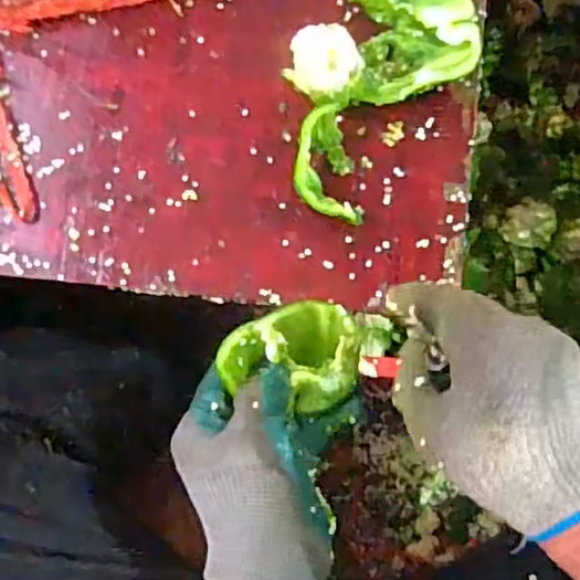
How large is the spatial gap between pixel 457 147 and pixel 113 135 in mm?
262

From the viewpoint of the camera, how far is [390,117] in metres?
0.52

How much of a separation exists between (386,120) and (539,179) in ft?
1.04

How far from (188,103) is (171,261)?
12.4 cm

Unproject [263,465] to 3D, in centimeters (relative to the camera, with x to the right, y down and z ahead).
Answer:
(-1.4, 9.4, 36.8)

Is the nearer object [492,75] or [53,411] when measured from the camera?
[53,411]

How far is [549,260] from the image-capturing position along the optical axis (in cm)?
75.1

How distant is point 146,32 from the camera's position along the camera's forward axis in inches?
22.18

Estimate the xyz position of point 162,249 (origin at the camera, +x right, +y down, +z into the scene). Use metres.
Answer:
(-0.093, -0.030, 0.534)

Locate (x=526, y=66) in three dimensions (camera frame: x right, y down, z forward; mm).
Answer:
(281, -265, 811)

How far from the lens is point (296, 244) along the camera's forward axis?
20.37 inches

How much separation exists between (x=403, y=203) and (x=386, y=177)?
24 millimetres

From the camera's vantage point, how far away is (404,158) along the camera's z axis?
0.52m

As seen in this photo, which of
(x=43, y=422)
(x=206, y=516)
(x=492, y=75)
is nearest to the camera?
(x=206, y=516)

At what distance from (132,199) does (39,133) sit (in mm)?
91

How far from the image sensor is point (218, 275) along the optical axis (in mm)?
522

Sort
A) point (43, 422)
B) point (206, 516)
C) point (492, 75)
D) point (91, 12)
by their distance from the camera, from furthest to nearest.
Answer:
point (492, 75) → point (91, 12) → point (43, 422) → point (206, 516)

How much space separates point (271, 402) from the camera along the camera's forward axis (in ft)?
1.30

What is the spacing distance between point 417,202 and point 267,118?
131mm

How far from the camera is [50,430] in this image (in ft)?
1.65

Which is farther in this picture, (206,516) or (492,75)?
(492,75)

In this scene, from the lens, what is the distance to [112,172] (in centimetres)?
54.9

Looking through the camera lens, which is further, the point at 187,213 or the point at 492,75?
the point at 492,75
